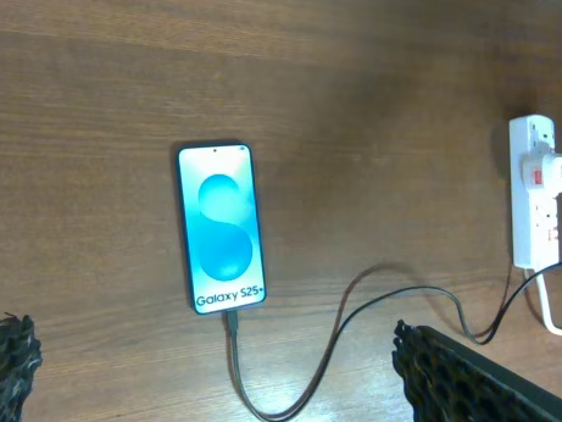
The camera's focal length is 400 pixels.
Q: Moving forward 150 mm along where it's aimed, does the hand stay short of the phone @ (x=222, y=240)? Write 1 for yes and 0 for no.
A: 1
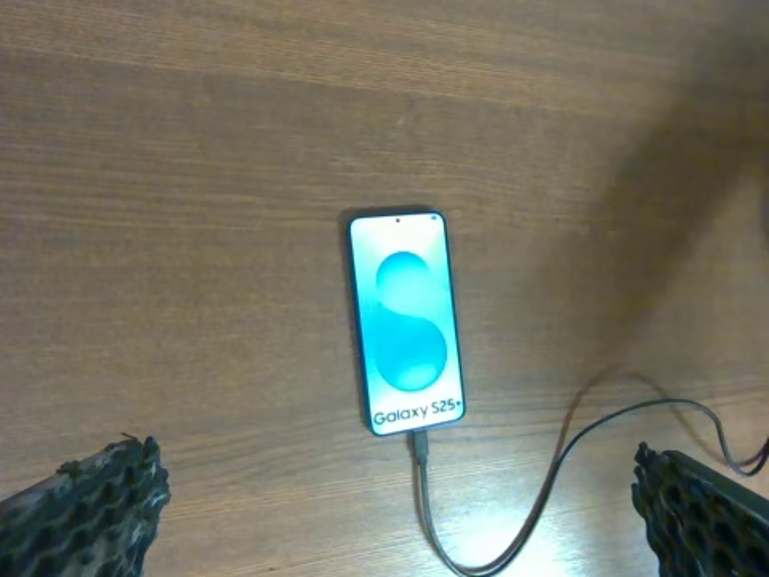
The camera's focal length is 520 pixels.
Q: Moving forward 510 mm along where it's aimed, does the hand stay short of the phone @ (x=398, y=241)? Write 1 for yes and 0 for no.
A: 0
